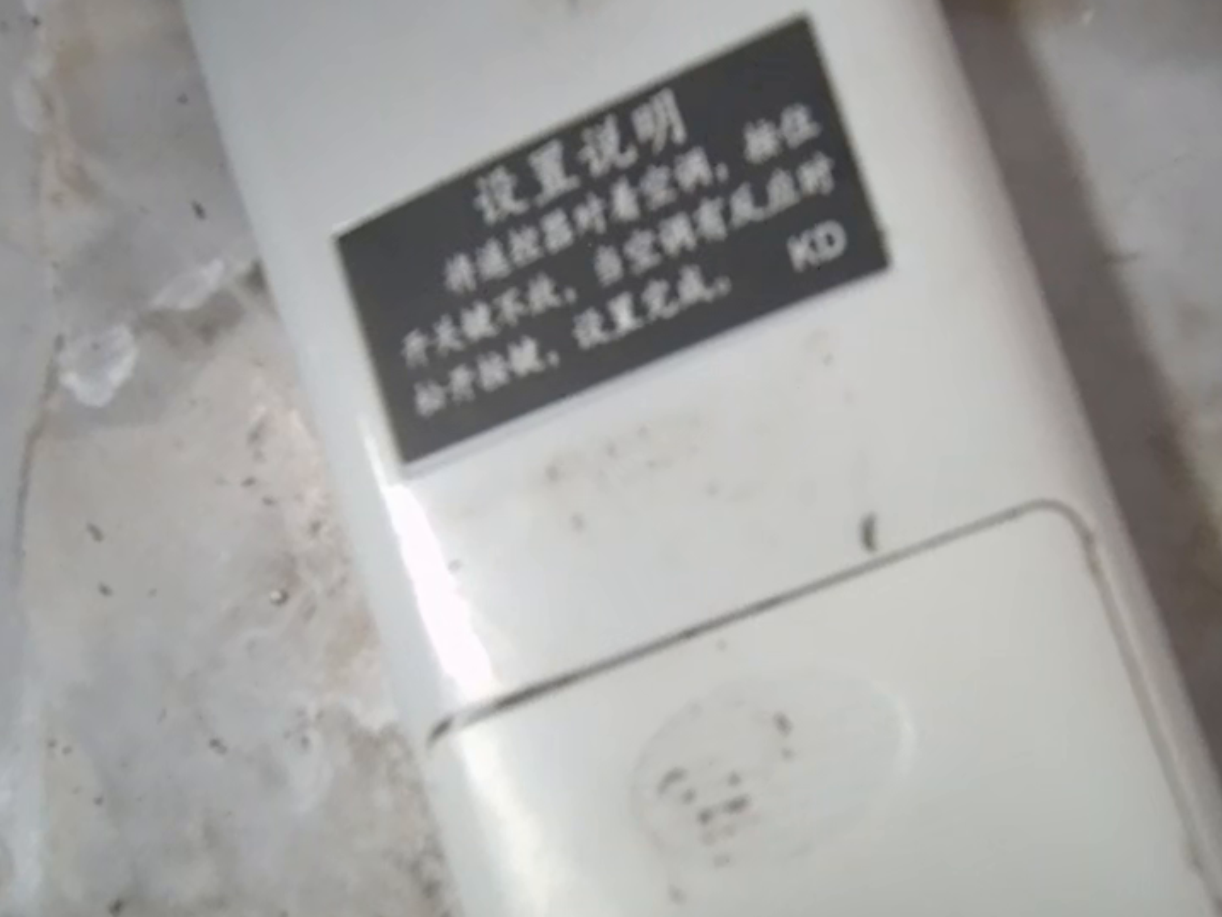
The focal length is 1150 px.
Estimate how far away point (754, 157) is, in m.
0.078
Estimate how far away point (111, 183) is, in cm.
10.9
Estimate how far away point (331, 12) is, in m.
0.084
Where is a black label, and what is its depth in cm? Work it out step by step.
Location: (667, 215)
Endpoints: (365, 338), (847, 140)
Span in the image = √((847 - 365)² + (338 - 140)²) = 521 px
Actual span ≈ 3.6 cm
Distance = focal length · actual span / span in the image = 1150 · 3.6 / 521 = 7.9 cm
